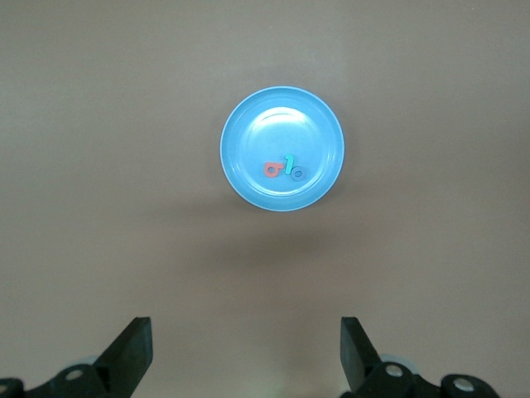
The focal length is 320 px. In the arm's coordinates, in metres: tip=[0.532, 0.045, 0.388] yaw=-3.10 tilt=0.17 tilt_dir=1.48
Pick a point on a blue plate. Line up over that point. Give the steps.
Blue plate: at (281, 124)
Where the gripper would land: (266, 180)
Error right in the image: about 0.027 m
Error up in the image: about 0.091 m
Image right, in the arm's axes = (cos(yaw), sin(yaw)) = (cos(-3.10), sin(-3.10)) = (-0.999, -0.042)
Image up, in the arm's axes = (-sin(yaw), cos(yaw)) = (0.042, -0.999)
Move = error right * image right + error up * image up = 0.027 * (-0.999, -0.042) + 0.091 * (0.042, -0.999) = (-0.023, -0.092) m
Goal = tip + move = (0.532, 0.045) + (-0.023, -0.092) = (0.509, -0.047) m
Distance to move = sqrt((-0.023)^2 + (-0.092)^2) = 0.095 m
Lined up to begin with (within 0.02 m)? 0.095 >= 0.02, so no
